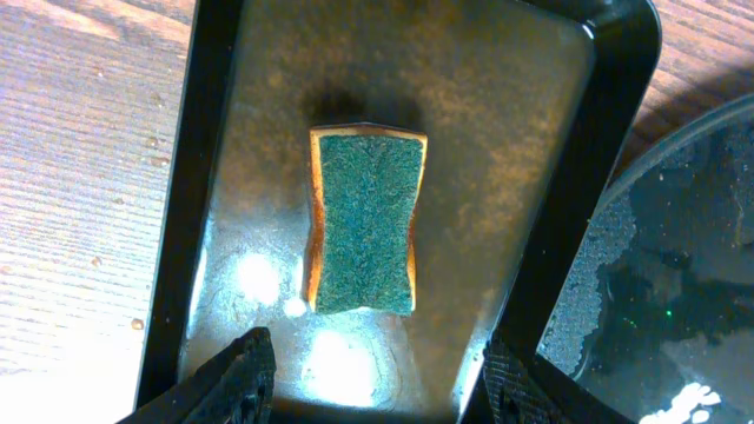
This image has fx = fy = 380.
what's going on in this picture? a wrist or gripper camera looks down at a dark rectangular tray holding one small slab-like piece, with black gripper fingers at the bottom and a dark, shiny rounded object off to the right.
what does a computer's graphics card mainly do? it mainly renders the images that get shown on the screen.
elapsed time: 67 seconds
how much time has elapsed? 67 seconds have elapsed.
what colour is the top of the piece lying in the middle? its top is dark green.
Work out how much the end effector should move sideways and vertically to point at the small rectangular tray near 194,177. You point straight at the small rectangular tray near 194,177 after moving 84mm left and 10mm up.
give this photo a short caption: a green-topped piece sits in a dark tray on a wooden surface.
